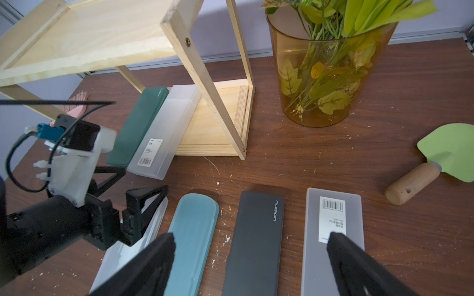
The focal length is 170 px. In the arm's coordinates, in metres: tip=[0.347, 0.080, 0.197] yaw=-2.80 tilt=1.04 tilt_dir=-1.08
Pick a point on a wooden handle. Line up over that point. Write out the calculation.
Wooden handle: pixel (400, 191)
Spot straight below the gripper: (272, 252)
Offset right in the image ≈ 0.170 m
Offset up in the image ≈ 0.063 m
Image right, in the arm's axes = (cos(yaw), sin(yaw)) = (cos(-2.80), sin(-2.80)) = (-0.942, -0.335)
Image up, in the arm's axes = (-sin(yaw), cos(yaw)) = (0.335, -0.942)
Move = offset right * image right + offset up * image up = 0.170 * (-0.942, -0.335) + 0.063 * (0.335, -0.942) = (-0.139, -0.116) m
Target = tip + move = (0.347, 0.080) + (-0.139, -0.116) = (0.208, -0.036) m
Distance to move = sqrt((-0.139)^2 + (-0.116)^2) = 0.181 m
Already lined up (within 0.02 m)? 0.181 >= 0.02, so no
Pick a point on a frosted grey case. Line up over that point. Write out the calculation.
Frosted grey case: pixel (318, 282)
Spot straight below the gripper: (272, 252)
Offset right in the image ≈ 0.053 m
Offset up in the image ≈ -0.030 m
Image right, in the arm's axes = (cos(yaw), sin(yaw)) = (cos(-2.80), sin(-2.80)) = (-0.942, -0.335)
Image up, in the arm's axes = (-sin(yaw), cos(yaw)) = (0.335, -0.942)
Move = offset right * image right + offset up * image up = 0.053 * (-0.942, -0.335) + (-0.030) * (0.335, -0.942) = (-0.060, 0.011) m
Target = tip + move = (0.347, 0.080) + (-0.060, 0.011) = (0.287, 0.091) m
Distance to move = sqrt((-0.060)^2 + 0.011^2) = 0.061 m
Already lined up (within 0.02 m)? 0.061 >= 0.02, so no
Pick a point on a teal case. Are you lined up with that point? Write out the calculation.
Teal case: pixel (196, 214)
Spot straight below the gripper: (272, 252)
Offset right in the image ≈ -0.126 m
Offset up in the image ≈ 0.052 m
Image right, in the arm's axes = (cos(yaw), sin(yaw)) = (cos(-2.80), sin(-2.80)) = (-0.942, -0.335)
Image up, in the arm's axes = (-sin(yaw), cos(yaw)) = (0.335, -0.942)
Move = offset right * image right + offset up * image up = -0.126 * (-0.942, -0.335) + 0.052 * (0.335, -0.942) = (0.136, -0.007) m
Target = tip + move = (0.347, 0.080) + (0.136, -0.007) = (0.483, 0.073) m
Distance to move = sqrt(0.136^2 + (-0.007)^2) = 0.136 m
Lined up (within 0.02 m)? 0.136 >= 0.02, so no
